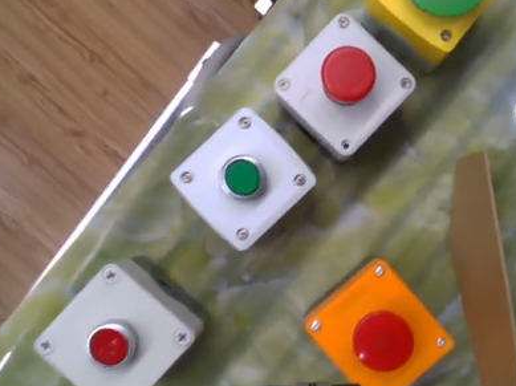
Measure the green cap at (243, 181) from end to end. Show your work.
Real size ≈ 2.4 cm
Edges: (243, 158), (243, 196)
Apparent size = 196 - 158 = 38 px
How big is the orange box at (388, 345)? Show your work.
Real size ≈ 8.1 cm
Edges: (338, 287), (417, 379)
Apparent size = √((417 - 338)² + (379 - 287)²) = 121 px
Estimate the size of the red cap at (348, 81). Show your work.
Real size ≈ 3.4 cm
Edges: (348, 47), (348, 102)
Apparent size = 102 - 47 = 55 px
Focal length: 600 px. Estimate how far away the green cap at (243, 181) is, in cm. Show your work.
Depth = focal length · real size / apparent size = 600 · 2.4 / 38 = 37.9 cm
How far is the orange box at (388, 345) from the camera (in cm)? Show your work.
Depth = focal length · real size / apparent size = 600 · 8.1 / 121 = 40.2 cm
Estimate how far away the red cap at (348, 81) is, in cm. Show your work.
Depth = focal length · real size / apparent size = 600 · 3.4 / 55 = 37.1 cm
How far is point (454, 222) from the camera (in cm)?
46.2
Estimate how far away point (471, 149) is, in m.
0.47
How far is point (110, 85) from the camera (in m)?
1.31
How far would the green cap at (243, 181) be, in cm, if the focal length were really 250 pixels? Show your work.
Depth = focal length · real size / apparent size = 250 · 2.4 / 38 = 15.8 cm
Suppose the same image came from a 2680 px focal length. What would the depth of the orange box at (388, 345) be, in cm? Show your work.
Depth = focal length · real size / apparent size = 2680 · 8.1 / 121 = 179.4 cm
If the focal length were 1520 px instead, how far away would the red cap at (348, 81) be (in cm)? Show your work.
Depth = focal length · real size / apparent size = 1520 · 3.4 / 55 = 94.0 cm
